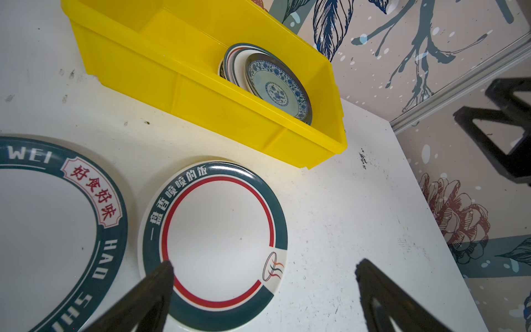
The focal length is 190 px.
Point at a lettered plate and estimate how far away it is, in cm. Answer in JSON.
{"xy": [213, 226], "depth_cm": 23.3}
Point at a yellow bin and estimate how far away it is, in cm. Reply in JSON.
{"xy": [153, 46], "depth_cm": 18.9}
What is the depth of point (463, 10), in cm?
44.6
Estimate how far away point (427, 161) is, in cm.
66.7
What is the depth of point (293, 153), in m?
0.320
